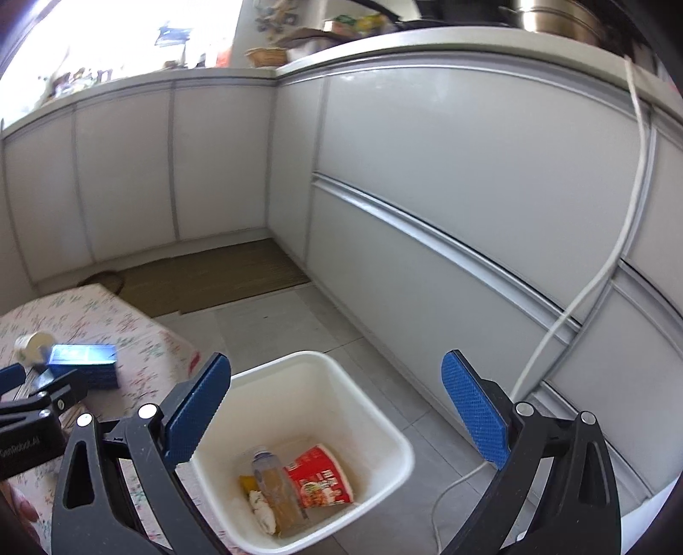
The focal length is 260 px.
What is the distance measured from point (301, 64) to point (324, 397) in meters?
0.880

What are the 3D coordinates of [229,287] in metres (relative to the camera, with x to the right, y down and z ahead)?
(-0.381, 0.015, 0.882)

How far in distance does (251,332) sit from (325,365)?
44.1cm

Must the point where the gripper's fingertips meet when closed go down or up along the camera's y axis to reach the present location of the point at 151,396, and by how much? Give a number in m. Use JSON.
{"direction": "down", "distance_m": 0.109}

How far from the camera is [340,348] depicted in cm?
72.5

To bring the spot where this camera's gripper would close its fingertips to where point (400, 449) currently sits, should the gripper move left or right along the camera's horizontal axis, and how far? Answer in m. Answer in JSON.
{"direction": "right", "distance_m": 0.073}

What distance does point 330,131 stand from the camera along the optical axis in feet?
1.992

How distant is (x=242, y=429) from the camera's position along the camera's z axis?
0.359 meters

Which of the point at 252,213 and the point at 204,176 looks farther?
the point at 252,213

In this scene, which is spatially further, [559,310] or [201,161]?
[201,161]

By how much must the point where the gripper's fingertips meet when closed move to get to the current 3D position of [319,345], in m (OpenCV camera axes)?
(-0.050, 0.138, 0.597)

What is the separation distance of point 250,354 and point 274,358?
6.8 cm

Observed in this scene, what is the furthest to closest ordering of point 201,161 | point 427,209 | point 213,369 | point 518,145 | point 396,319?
point 201,161 > point 396,319 > point 427,209 > point 518,145 > point 213,369

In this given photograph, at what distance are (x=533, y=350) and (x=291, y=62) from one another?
1.001 metres

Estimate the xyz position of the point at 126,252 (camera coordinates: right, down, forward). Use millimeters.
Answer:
(-848, -121, 812)

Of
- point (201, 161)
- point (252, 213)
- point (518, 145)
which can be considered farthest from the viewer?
point (252, 213)

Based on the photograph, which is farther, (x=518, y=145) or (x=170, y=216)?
(x=170, y=216)

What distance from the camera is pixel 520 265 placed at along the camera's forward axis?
12.23 inches

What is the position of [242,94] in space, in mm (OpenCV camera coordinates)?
(-351, -706, 755)

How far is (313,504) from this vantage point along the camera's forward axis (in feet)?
1.058

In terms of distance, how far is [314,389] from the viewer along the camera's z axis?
0.379m

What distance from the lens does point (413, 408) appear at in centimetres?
57.7

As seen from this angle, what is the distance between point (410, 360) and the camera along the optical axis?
0.555 meters

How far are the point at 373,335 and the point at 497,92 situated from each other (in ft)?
1.951

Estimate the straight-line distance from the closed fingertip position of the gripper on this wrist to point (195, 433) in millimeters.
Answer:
79

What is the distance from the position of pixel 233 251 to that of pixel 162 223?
33.7 cm

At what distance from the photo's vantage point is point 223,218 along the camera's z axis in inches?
39.65
